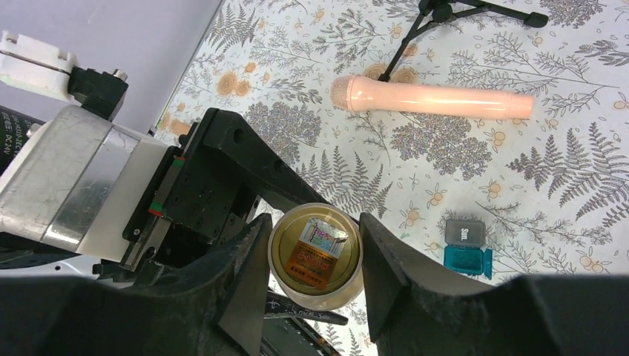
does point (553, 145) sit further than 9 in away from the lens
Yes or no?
yes

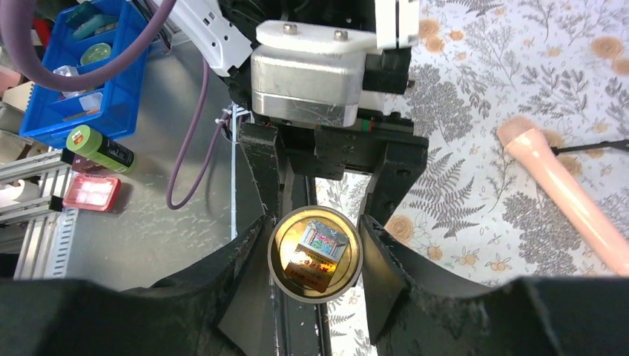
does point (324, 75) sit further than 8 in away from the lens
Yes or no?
no

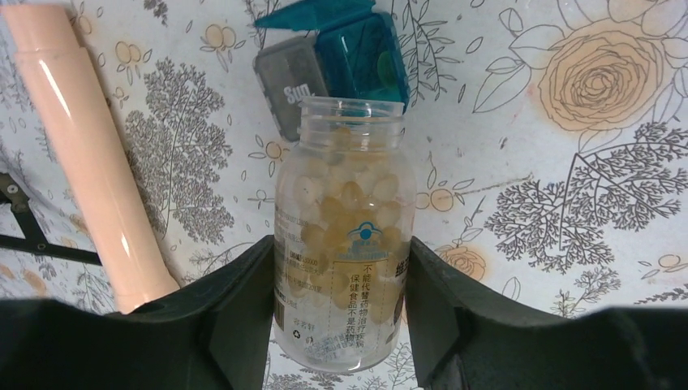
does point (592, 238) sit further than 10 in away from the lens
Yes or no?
no

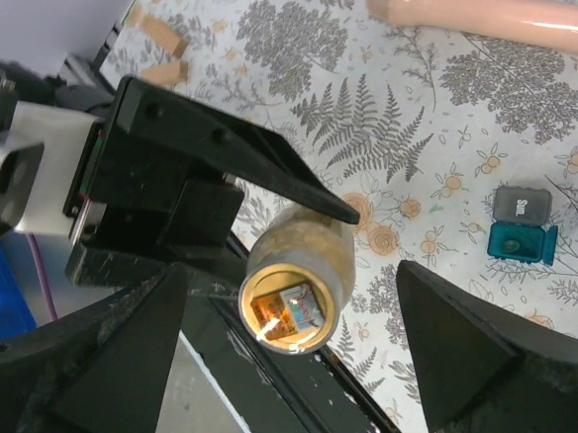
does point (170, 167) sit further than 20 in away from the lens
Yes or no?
no

